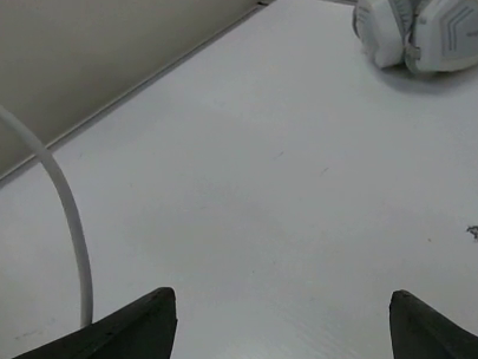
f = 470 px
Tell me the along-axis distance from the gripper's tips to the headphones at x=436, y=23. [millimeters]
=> 406 mm
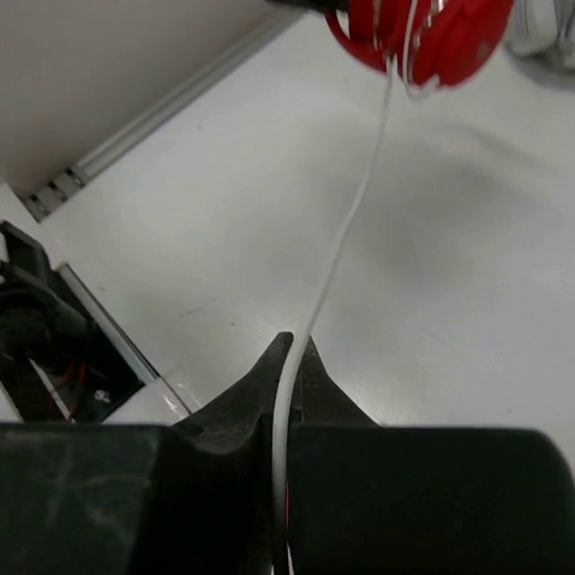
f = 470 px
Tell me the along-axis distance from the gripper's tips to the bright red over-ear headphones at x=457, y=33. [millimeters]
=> 257 mm
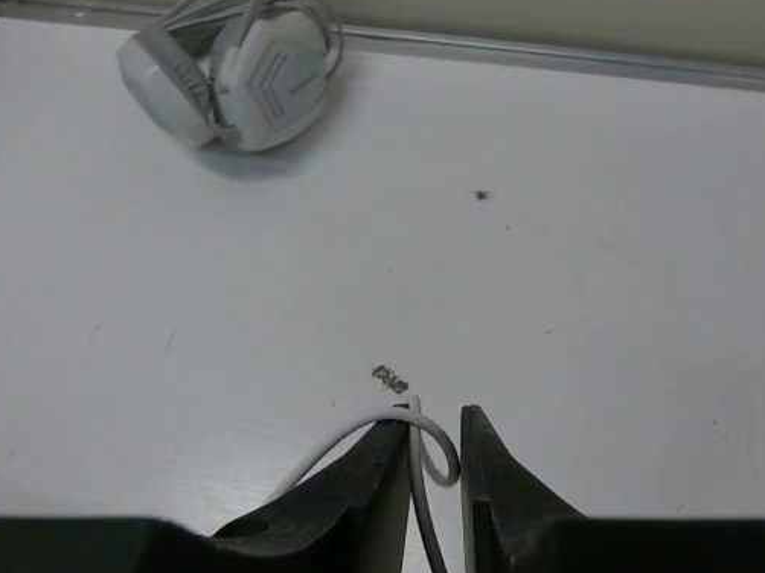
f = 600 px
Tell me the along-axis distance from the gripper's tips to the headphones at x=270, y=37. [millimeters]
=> 386 mm
